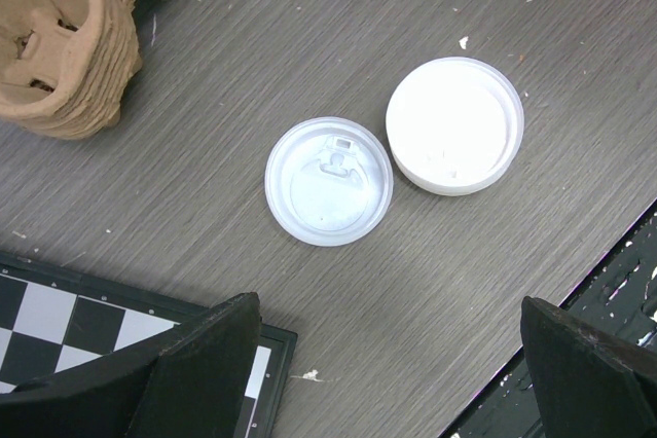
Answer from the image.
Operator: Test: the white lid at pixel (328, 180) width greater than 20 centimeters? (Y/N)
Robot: N
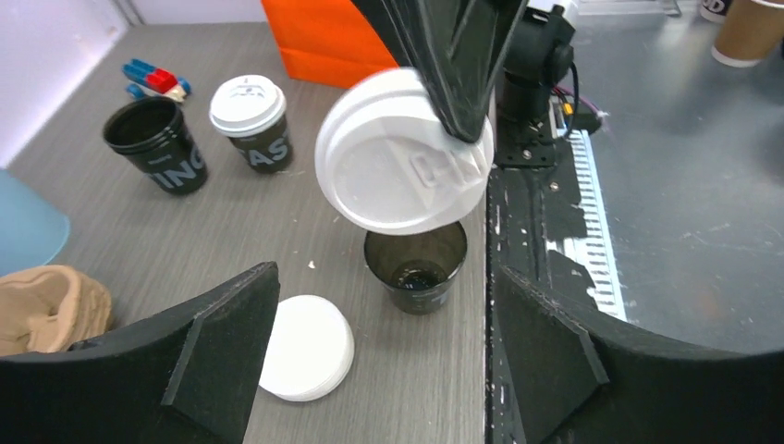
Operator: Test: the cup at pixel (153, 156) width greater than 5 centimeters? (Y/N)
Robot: Y
